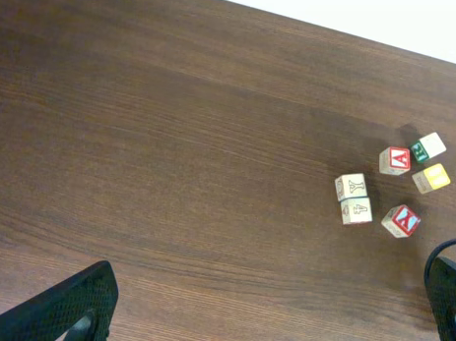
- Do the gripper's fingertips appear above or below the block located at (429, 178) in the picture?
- In the picture, the gripper's fingertips are below the block located at (429, 178).
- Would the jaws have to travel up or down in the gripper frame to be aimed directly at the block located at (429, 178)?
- Move the gripper down.
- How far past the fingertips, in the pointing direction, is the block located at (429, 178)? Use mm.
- Close to 311 mm.
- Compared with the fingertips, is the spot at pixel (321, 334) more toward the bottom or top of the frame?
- The spot at pixel (321, 334) is nearer the bottom of the frame than the fingertips.
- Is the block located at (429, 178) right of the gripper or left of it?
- The block located at (429, 178)? right.
